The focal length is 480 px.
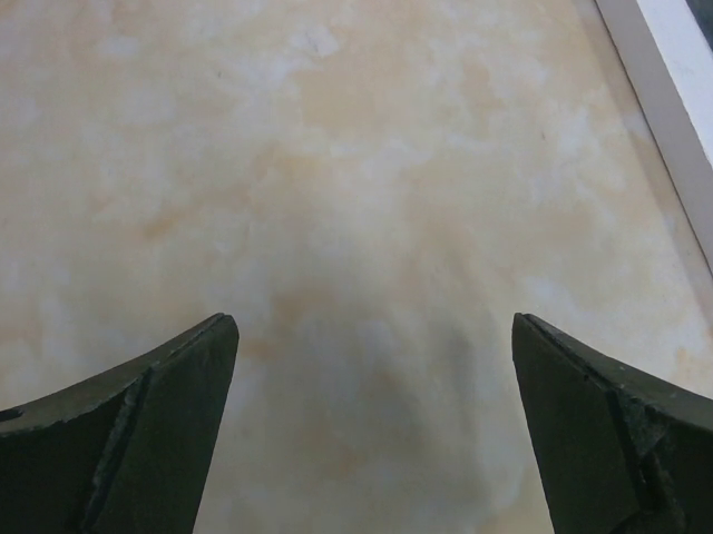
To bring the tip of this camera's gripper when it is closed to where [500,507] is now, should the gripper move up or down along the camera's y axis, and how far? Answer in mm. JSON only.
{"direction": "down", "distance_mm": 61}

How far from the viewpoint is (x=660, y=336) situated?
173mm

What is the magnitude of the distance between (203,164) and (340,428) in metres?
0.115

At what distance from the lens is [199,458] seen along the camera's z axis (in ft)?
0.397

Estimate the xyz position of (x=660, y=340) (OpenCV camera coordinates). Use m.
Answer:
(0.112, 0.027, 0.172)

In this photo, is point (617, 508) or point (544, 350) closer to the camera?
point (617, 508)

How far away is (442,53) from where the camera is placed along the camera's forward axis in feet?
0.689

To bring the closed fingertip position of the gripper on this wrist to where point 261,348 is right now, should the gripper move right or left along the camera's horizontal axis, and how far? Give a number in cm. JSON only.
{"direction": "left", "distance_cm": 3.9}

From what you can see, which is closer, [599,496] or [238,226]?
[599,496]

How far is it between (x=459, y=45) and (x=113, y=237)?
166 millimetres

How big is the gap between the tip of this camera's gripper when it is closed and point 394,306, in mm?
30

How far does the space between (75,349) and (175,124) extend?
0.314 feet

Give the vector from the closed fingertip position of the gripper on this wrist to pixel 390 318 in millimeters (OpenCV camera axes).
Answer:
(7, 0, 27)

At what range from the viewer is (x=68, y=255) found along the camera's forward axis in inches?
7.20

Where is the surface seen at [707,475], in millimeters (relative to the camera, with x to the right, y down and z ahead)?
(46, 27, 60)

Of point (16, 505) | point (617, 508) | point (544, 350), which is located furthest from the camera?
point (544, 350)

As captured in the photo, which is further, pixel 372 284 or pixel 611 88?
pixel 611 88

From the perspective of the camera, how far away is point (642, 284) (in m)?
0.179

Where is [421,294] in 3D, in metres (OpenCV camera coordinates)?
(0.024, 0.010, 0.178)

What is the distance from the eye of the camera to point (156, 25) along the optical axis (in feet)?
0.703

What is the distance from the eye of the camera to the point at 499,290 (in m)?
0.179

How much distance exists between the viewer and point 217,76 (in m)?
0.206

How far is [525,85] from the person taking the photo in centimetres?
20.5

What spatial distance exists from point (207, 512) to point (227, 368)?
0.054 m

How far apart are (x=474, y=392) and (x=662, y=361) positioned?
0.071m

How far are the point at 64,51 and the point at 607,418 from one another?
0.801 feet

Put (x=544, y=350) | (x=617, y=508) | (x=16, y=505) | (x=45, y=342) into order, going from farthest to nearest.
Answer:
(x=45, y=342) > (x=544, y=350) > (x=617, y=508) > (x=16, y=505)
